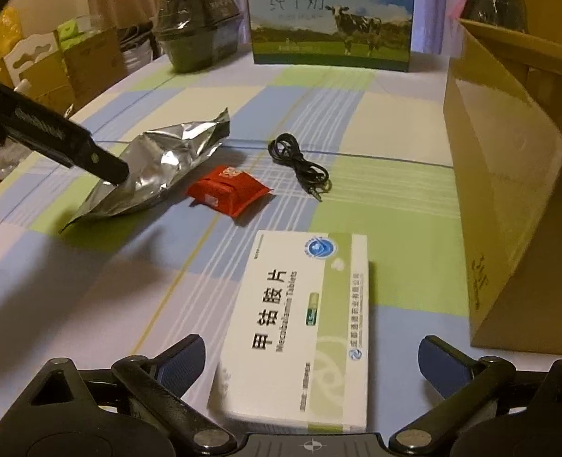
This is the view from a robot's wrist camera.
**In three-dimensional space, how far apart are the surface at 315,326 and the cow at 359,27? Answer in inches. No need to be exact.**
As the crow flies, the surface at 315,326 to the cow at 359,27 is 20 in.

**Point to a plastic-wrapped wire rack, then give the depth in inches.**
No plastic-wrapped wire rack in view, so I can't say.

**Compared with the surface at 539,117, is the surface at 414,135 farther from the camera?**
Yes.

